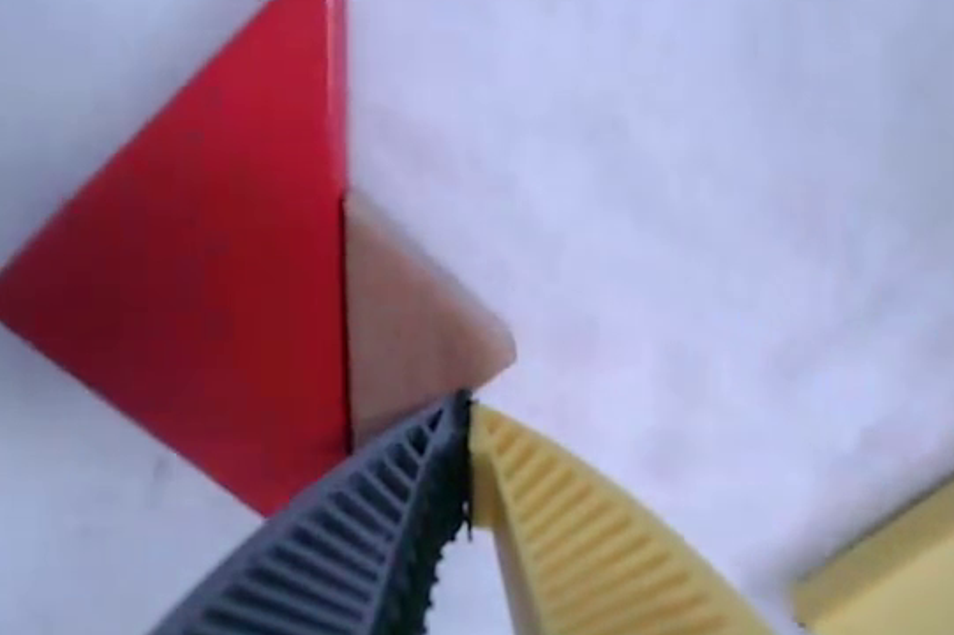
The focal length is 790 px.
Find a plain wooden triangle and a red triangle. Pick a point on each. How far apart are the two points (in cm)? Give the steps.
Plain wooden triangle: pixel (413, 323), depth: about 11.1 cm
Red triangle: pixel (200, 267), depth: about 10.6 cm
Offset in the image plane: about 2.9 cm
Depth offset = 11.1 - 10.6 = 0.5 cm
Total distance = sqrt(offset in the image plane^2 + depth offset^2) = sqrt(2.9^2 + 0.5^2) = 2.9 cm
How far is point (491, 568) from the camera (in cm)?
13.8
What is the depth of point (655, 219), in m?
0.108
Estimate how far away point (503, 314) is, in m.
0.115
